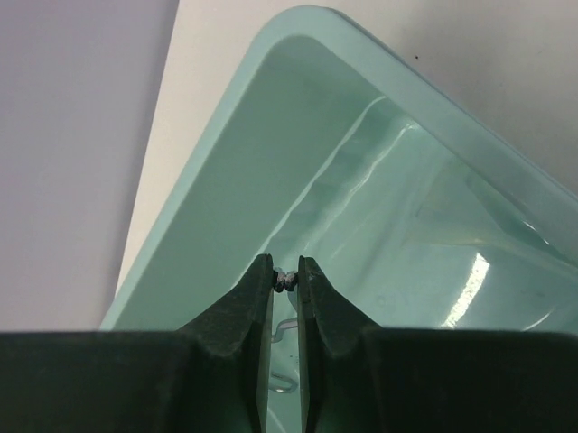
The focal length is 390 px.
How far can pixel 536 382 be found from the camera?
0.031 meters

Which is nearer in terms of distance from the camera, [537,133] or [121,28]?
[537,133]

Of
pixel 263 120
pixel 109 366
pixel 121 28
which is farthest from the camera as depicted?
pixel 121 28

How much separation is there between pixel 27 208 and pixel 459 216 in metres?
0.404

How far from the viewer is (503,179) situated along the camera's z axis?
0.391ft

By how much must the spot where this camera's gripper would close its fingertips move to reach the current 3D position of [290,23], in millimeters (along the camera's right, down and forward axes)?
(2, -100, 15)

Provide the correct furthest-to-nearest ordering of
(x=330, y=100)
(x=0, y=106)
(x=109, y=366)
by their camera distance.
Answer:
(x=0, y=106) > (x=330, y=100) > (x=109, y=366)

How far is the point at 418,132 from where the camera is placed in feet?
0.903

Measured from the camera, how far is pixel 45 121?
37.1 cm

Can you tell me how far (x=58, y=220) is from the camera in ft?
1.408

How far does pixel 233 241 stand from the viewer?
28.1 cm

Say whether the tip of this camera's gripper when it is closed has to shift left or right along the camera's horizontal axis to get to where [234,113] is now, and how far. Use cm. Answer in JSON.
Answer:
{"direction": "left", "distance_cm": 2.4}

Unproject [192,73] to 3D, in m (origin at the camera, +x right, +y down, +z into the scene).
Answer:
(-0.100, -0.149, 0.408)

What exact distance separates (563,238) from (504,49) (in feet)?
0.583

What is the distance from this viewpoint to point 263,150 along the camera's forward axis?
0.727 feet

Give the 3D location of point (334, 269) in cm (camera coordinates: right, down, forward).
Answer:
(3.8, 4.4, 32.5)

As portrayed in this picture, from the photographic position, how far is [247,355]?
0.205 ft

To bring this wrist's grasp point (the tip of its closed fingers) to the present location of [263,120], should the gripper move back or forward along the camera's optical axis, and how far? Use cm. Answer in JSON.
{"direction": "forward", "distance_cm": 5.2}

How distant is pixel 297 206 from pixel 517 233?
0.497 ft

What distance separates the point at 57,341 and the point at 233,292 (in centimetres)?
7.0

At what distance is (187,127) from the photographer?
0.420 metres

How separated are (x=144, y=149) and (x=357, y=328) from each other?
1.453ft

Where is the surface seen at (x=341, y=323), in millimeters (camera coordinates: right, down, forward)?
(11, 23, 82)

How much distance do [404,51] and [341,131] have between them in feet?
0.251

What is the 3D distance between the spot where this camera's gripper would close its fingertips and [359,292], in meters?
0.180

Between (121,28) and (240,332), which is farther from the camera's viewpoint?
(121,28)

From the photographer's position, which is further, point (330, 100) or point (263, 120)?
point (330, 100)
